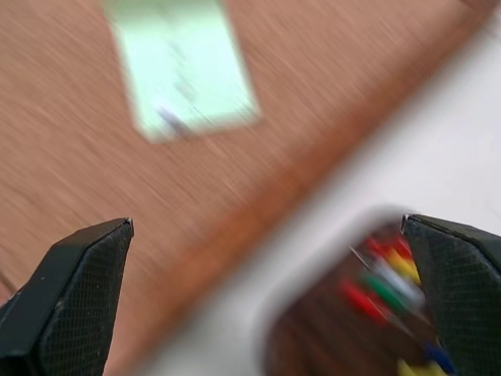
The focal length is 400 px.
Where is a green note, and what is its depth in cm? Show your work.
Location: (189, 86)
Edge pixels: (125, 73), (236, 43)
Size in pixels = √((236 - 125)² + (73 - 43)²) = 115 px
Real size ≈ 5.4 cm
Depth = focal length × real size / size in pixels = 400 × 5.4 / 115 = 18.8 cm
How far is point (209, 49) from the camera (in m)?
0.19
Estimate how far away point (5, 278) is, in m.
0.14
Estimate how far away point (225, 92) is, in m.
0.18
